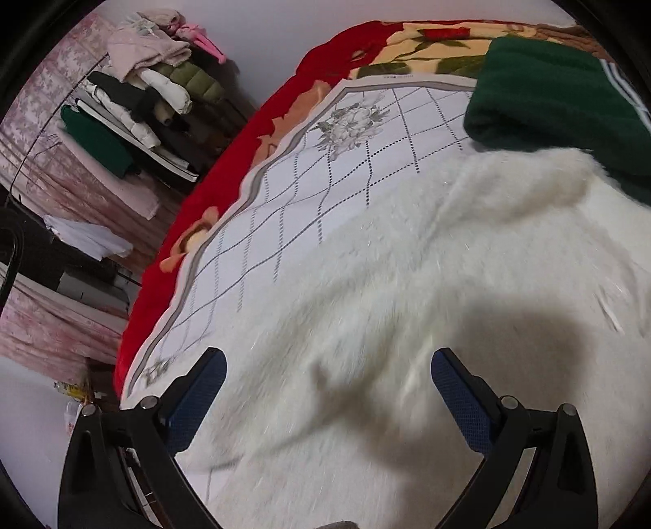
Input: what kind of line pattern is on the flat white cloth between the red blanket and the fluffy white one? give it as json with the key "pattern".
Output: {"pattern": "crisscrossing dashed lines"}
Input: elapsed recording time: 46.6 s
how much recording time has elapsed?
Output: 46.6 seconds of recording time have elapsed.
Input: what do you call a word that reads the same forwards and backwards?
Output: a word like that is called a palindrome.
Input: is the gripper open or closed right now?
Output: it's open
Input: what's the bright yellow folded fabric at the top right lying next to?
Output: the folded fabric at the top right is dark green, not bright yellow, and it's lying next to the fluffy white blanket.
Input: How long would a straight line from the point at x=508, y=312 to the red floral blanket located at x=243, y=154 be (millimetres)?
Output: Roughly 556 mm
